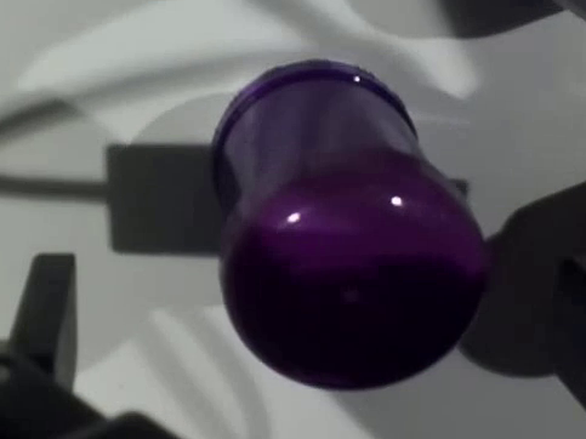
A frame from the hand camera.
[request] I'd like the distance from the camera to the point at (x=309, y=307). [cm] Round it. Digits only.
[reply] 14
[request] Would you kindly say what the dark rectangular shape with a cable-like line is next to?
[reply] It is next to the rounded purple object.
[request] Work out how far the point at (x=465, y=414) is from the camera's viewpoint. [cm] Round it. Digits only.
[reply] 25
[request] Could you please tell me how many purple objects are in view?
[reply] Just one
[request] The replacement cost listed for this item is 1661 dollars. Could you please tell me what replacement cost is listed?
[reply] The listed replacement cost is 1661 dollars.
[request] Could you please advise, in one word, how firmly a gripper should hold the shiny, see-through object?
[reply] Gently
[request] The point at (x=257, y=290) is less than 30 centimetres from camera, true?
[reply] yes
[request] So how far away from us is the purple container located at (x=356, y=257) in this picture? [cm] Round it. Digits only.
[reply] 14
